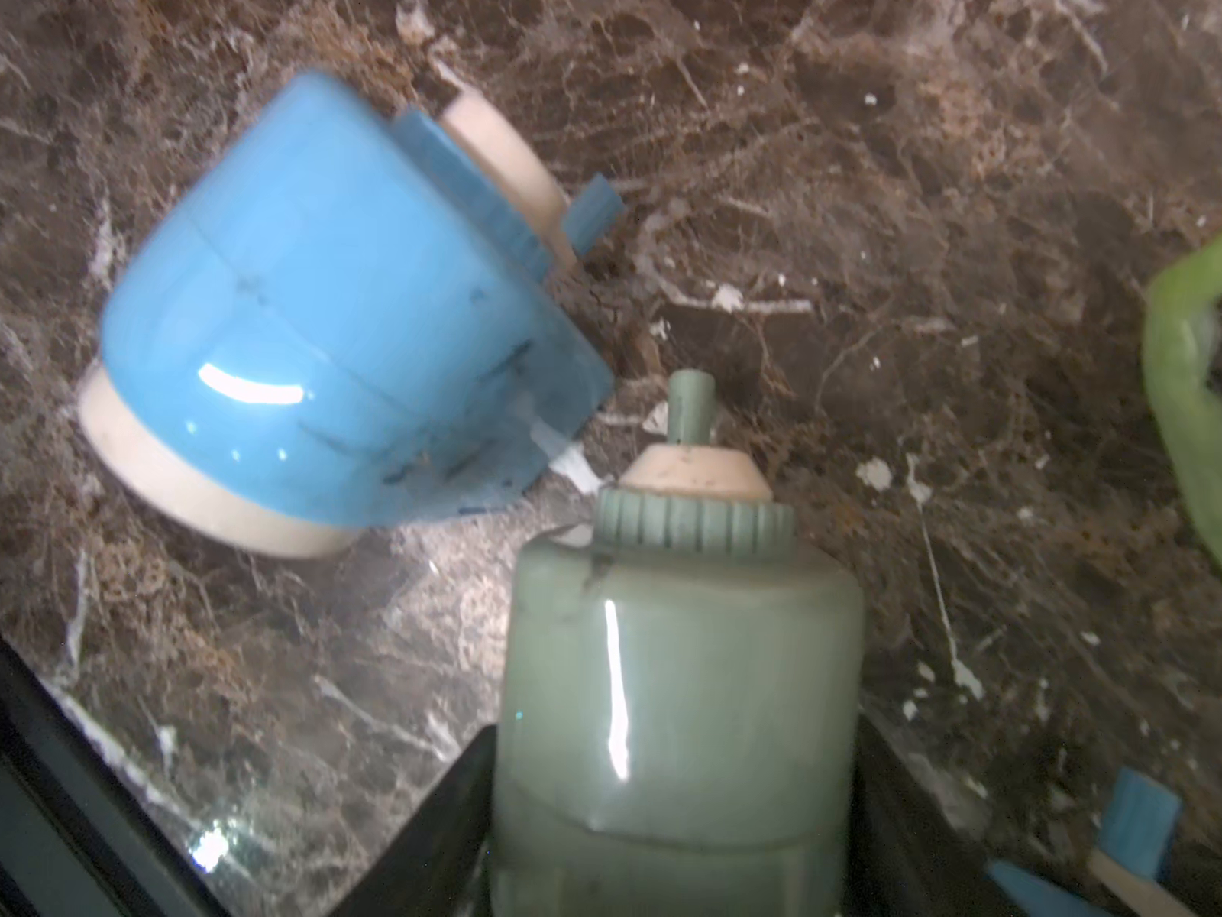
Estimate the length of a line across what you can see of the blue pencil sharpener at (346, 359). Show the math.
Physical span: about 8.1 cm
Edges: (213, 537), (516, 132)
Span in the image = sqrt((516 - 213)^2 + (537 - 132)^2) = 506 px
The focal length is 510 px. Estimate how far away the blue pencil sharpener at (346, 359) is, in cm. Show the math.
Distance = focal length * physical span / span in the image = 510 * 8.1 / 506 = 8.2 cm
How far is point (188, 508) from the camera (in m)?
0.080
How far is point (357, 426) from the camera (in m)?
0.080
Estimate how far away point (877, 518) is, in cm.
14.5
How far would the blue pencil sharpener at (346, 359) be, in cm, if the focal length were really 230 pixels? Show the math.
Distance = focal length * physical span / span in the image = 230 * 8.1 / 506 = 3.7 cm
